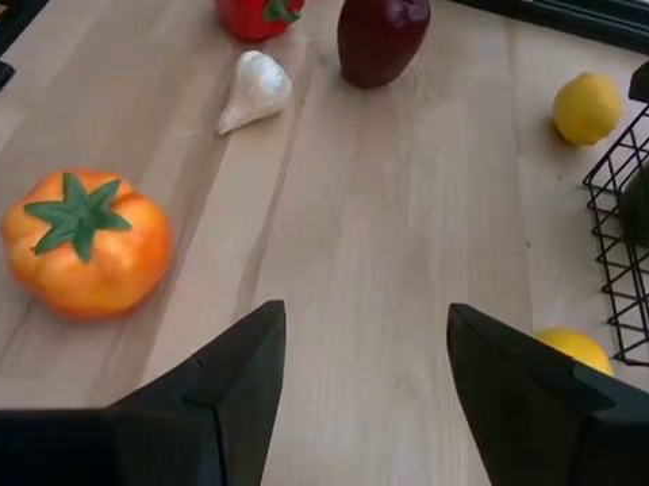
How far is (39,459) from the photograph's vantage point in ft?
0.12

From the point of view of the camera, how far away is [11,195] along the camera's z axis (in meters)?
0.28

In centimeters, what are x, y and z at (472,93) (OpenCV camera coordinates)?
(13.8, -13.9, 40.7)

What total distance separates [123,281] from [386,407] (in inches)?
6.24

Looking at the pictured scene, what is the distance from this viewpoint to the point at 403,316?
28.1 centimetres

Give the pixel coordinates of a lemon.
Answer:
(571, 347)

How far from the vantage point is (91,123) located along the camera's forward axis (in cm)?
31.6

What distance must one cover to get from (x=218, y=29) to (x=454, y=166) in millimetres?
241

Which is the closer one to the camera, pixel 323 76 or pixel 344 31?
pixel 344 31

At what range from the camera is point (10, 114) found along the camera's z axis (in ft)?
1.01

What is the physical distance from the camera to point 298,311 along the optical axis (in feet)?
0.89

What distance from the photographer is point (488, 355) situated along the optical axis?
0.273 feet

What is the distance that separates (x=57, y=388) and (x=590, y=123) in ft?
1.40

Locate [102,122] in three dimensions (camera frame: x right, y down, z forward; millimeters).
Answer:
(-161, -88, 318)

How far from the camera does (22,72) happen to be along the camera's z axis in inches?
12.95

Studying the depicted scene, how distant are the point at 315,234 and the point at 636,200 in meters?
0.26

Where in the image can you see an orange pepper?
(87, 243)

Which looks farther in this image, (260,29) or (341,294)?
(260,29)

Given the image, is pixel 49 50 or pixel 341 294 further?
pixel 49 50
